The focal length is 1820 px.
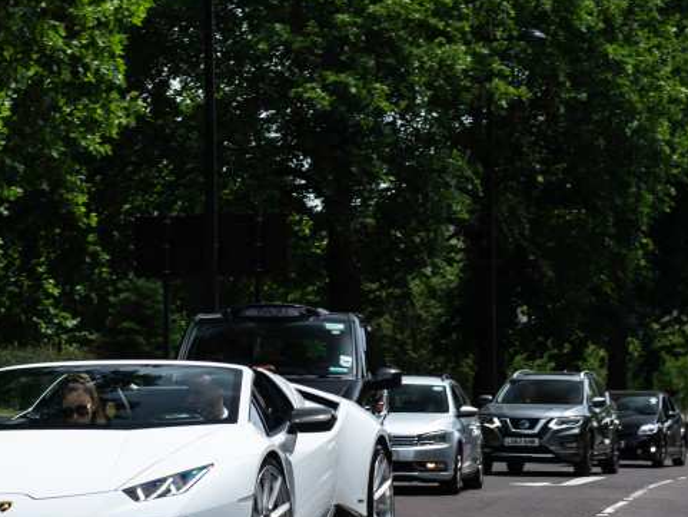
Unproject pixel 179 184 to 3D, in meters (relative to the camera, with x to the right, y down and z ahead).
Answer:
(-3.30, -1.50, 36.44)

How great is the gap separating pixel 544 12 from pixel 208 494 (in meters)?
33.7

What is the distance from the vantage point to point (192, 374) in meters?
10.6

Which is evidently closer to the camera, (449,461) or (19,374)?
(19,374)

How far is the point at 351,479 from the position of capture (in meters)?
11.3

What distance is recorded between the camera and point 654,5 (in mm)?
44167

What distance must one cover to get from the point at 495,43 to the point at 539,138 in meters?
3.90

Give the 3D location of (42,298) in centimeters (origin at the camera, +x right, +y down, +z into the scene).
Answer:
(-656, 87, 3920)

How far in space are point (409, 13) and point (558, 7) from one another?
6.91 metres

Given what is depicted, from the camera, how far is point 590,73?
4197cm

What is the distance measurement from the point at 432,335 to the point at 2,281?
2387 centimetres

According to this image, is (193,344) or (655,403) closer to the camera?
(193,344)

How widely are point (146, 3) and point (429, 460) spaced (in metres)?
11.6

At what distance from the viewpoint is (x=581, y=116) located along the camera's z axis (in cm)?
4253

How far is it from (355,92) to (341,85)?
1.90ft

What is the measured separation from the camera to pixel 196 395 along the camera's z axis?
33.8ft

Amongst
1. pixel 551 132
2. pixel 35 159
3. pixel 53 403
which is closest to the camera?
pixel 53 403

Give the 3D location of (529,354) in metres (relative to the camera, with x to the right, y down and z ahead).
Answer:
(5.34, 2.77, 53.32)

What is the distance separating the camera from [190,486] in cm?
905

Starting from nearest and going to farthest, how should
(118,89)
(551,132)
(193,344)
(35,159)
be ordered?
1. (193,344)
2. (35,159)
3. (118,89)
4. (551,132)

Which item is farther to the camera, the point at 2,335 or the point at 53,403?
the point at 2,335

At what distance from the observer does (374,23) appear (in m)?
35.3

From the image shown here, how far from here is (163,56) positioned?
37.4m
